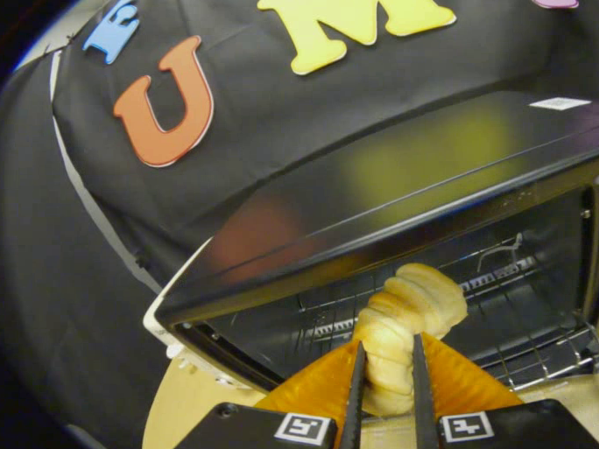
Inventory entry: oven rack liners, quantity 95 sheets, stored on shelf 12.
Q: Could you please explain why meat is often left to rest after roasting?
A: Resting lets the juices settle back through the meat, so less runs out when it is carved.
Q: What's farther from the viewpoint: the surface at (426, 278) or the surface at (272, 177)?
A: The surface at (272, 177) is further.
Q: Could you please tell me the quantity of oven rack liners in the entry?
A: The entry lists 95 sheets of oven rack liners.
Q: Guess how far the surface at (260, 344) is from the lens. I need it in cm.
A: 20.0 cm.
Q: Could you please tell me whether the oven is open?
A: Yes, the oven is open.
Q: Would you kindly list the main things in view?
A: In view are a toaster oven with a wire rack, a bread roll, a gripper with orange fingers, colourful letter cutouts and a dark cloth backdrop.
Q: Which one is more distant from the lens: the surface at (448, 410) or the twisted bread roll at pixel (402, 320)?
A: It would be the twisted bread roll at pixel (402, 320).
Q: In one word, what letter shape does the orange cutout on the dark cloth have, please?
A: U
